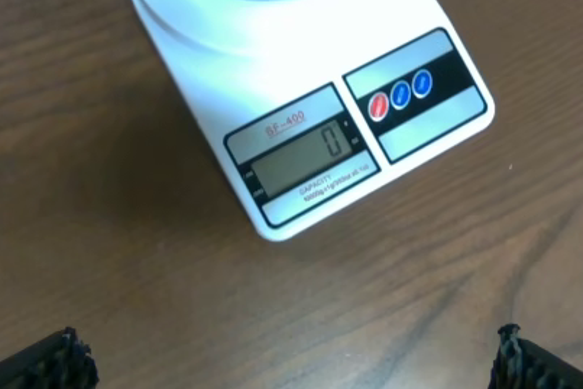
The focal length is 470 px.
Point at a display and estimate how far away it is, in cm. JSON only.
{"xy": [318, 148], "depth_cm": 25.0}
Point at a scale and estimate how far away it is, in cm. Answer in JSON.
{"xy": [313, 52], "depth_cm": 25.4}
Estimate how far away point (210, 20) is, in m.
0.239
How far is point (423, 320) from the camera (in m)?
0.254
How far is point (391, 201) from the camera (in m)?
0.265
